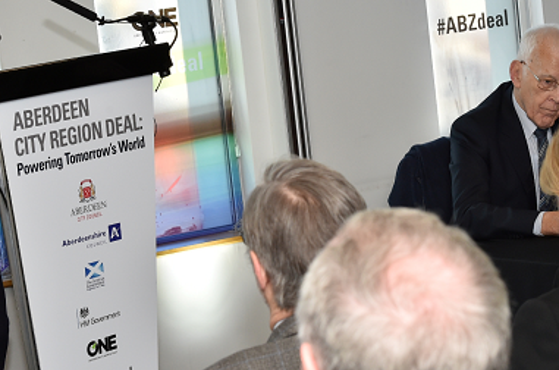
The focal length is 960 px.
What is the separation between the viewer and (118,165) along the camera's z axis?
9.80 ft

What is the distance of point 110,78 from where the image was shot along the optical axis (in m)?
2.93

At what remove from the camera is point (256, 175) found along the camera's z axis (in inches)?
197

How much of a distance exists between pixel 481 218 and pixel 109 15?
246cm

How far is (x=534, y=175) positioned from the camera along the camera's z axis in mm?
3438

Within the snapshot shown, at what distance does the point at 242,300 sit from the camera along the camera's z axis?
4.93 m

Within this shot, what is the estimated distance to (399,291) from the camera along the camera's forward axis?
41.3 inches

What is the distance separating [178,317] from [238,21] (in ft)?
5.04

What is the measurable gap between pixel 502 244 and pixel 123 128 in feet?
4.00

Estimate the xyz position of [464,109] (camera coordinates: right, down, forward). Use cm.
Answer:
(106, -43, 549)

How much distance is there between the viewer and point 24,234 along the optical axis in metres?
2.74

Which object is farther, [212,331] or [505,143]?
[212,331]

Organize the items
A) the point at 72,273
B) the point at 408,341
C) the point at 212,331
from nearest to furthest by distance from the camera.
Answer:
the point at 408,341 → the point at 72,273 → the point at 212,331

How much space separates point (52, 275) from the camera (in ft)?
9.27

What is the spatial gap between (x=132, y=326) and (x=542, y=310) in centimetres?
167

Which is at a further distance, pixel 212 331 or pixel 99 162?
pixel 212 331

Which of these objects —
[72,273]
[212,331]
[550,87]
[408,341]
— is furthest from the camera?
[212,331]

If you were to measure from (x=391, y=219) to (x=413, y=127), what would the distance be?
414cm

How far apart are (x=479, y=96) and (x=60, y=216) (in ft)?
10.8

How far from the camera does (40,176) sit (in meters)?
2.77

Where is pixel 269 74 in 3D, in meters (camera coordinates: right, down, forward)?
(-0.05, -0.58, 4.99)

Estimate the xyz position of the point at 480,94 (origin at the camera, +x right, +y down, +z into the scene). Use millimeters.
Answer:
(1160, -522, 5524)
